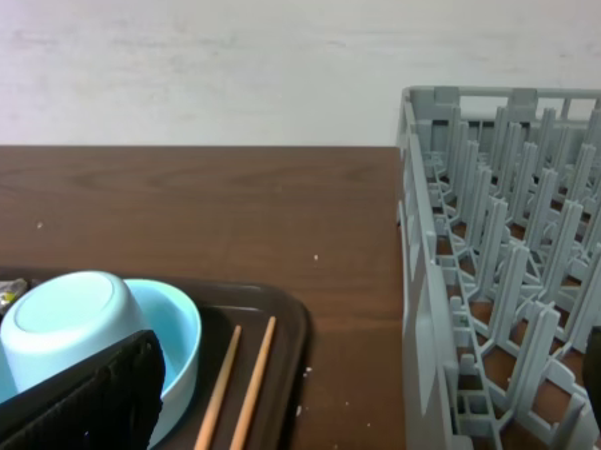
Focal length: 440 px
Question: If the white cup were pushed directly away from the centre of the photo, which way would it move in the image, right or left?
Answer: left

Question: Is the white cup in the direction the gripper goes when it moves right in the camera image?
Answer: no

